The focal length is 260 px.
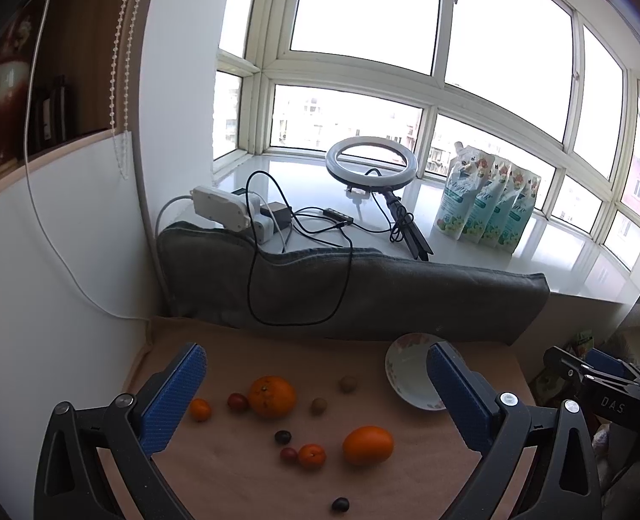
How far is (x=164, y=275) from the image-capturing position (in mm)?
426

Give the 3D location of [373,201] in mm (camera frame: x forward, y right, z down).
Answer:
(667, 141, -154)

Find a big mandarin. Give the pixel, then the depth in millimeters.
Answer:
(272, 395), 341 millimeters

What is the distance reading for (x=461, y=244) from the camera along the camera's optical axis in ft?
1.791

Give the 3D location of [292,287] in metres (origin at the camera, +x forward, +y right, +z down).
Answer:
(0.409, -0.044, 0.044)

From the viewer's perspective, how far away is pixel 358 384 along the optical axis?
42.3cm

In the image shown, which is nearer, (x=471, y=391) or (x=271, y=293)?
(x=471, y=391)

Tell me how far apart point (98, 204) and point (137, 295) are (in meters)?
0.188

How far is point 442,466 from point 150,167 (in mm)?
689

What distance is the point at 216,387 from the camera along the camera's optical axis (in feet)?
1.247

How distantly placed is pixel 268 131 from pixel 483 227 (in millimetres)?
890

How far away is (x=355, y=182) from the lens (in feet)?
1.975

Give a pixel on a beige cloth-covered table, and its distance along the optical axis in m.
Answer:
(246, 487), 0.248 m

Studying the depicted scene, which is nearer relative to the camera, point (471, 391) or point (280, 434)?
point (471, 391)

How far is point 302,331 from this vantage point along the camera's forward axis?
1.538ft

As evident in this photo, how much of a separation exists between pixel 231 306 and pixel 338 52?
100.3 cm

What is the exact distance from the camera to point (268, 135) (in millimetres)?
1008

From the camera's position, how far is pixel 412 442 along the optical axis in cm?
32.9

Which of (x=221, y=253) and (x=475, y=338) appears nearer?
(x=221, y=253)
